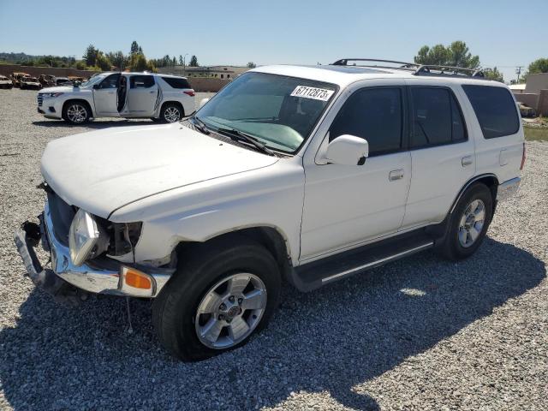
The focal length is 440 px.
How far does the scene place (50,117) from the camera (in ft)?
44.6

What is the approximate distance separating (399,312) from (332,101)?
1.90m

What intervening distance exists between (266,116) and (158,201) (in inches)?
59.5

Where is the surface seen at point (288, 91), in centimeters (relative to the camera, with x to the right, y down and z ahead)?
(12, -96, 370)

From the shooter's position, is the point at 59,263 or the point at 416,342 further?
the point at 416,342

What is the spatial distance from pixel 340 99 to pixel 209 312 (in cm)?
183

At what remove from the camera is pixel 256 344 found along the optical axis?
10.6ft

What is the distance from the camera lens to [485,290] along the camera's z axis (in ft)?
14.2

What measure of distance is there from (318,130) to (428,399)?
1.96 m

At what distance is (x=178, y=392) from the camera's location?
2.72m

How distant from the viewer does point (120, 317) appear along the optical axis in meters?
3.38

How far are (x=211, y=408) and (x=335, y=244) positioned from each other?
153cm

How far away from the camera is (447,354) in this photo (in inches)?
130

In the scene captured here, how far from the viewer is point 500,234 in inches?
234

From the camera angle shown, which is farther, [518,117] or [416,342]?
[518,117]

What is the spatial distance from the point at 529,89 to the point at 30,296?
60.9 m

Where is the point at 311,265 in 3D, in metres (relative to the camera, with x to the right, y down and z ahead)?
(0.29, 0.47, 3.47)

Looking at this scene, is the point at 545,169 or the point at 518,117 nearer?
the point at 518,117

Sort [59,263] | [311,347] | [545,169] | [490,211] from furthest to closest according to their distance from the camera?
[545,169]
[490,211]
[311,347]
[59,263]

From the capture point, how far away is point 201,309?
2852 mm

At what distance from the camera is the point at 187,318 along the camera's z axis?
9.15 ft

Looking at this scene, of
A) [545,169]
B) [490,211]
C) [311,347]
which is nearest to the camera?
[311,347]

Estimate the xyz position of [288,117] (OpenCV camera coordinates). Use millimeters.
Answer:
(111, -692, 3479)
